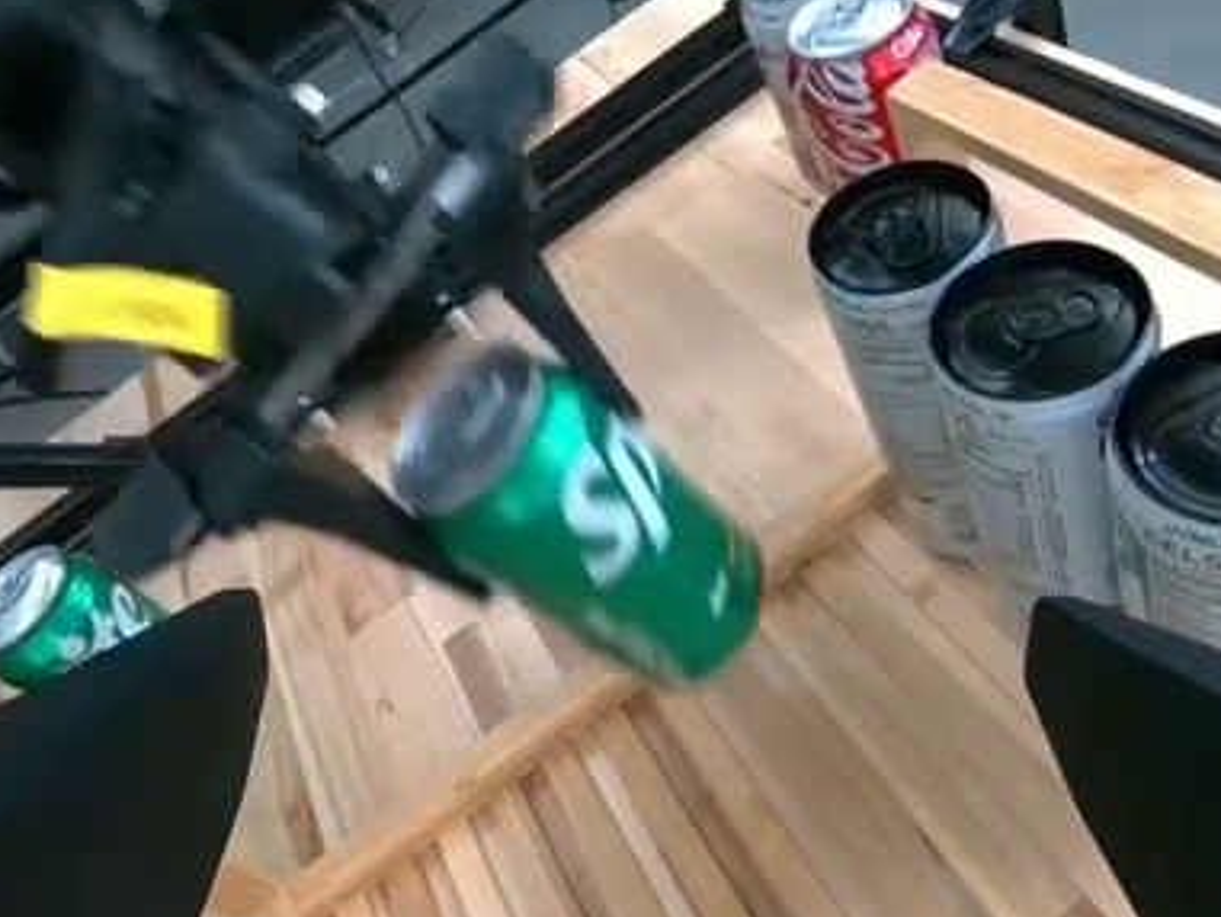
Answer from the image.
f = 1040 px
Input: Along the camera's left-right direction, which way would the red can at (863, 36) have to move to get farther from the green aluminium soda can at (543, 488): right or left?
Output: Right.
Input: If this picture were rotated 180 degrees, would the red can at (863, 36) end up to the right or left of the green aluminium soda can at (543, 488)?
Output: Left.
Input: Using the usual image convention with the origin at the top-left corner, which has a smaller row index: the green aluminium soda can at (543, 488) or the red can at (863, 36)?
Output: The red can.
